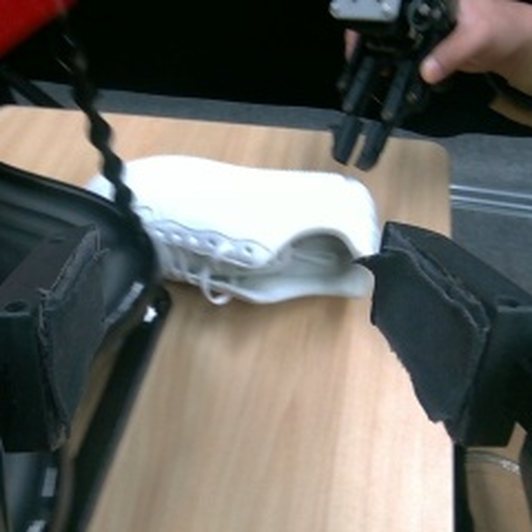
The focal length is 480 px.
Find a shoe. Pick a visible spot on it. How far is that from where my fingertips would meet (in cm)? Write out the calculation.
Where the fingertips would meet: at (249, 274), depth ≈ 11.2 cm
Shoe: at (260, 231), depth ≈ 37.1 cm
Forward = object depth - fingertip depth = 37.1 - 11.2 = 25.9 cm
Right of the fingertips ≈ 3.2 cm
Down from the fingertips ≈ -2.9 cm
Total distance = sqrt(forward^2 + right^2 + down^2) = sqrt(25.9^2 + 3.2^2 + (-2.9)^2) = 26.3 cm
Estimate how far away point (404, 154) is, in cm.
53.0
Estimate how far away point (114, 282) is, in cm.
34.9
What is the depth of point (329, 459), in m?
0.361
